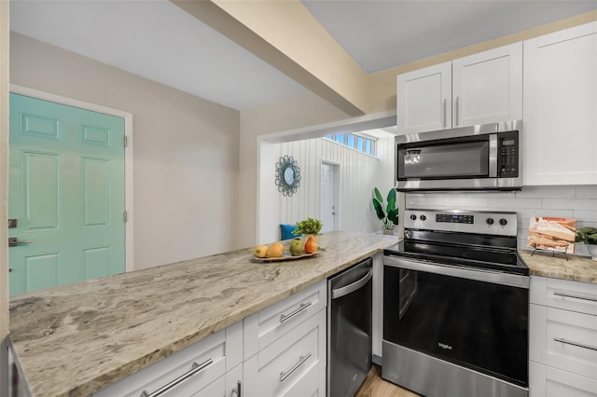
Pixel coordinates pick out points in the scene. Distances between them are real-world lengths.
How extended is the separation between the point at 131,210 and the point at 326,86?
2185mm

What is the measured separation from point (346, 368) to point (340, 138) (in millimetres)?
4830

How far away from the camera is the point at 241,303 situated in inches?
36.3

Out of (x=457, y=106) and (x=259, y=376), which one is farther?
(x=457, y=106)

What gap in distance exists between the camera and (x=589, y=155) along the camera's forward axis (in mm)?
1554

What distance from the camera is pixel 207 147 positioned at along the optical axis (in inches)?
133

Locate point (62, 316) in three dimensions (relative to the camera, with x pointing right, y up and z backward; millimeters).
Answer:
(-728, -365, -832)

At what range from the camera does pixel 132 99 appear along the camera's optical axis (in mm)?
2672

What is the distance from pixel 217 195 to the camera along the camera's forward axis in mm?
3529

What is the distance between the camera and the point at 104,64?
2.46 meters

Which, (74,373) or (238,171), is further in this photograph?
(238,171)

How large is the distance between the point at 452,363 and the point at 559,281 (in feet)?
2.45

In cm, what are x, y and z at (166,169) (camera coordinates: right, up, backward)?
(-145, 32, -295)

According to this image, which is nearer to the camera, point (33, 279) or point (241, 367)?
point (241, 367)

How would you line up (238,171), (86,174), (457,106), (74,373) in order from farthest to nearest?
(238,171) > (86,174) > (457,106) > (74,373)

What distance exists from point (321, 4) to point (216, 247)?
9.49 ft

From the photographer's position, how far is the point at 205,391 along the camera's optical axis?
791mm

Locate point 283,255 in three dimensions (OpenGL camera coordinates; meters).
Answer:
(-0.09, -0.35, -1.62)

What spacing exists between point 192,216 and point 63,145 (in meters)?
1.38

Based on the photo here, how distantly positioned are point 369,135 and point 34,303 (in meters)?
7.19

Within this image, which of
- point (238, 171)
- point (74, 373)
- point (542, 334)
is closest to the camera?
point (74, 373)

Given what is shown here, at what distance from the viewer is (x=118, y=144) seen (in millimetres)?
2551

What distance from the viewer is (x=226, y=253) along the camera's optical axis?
1.69m
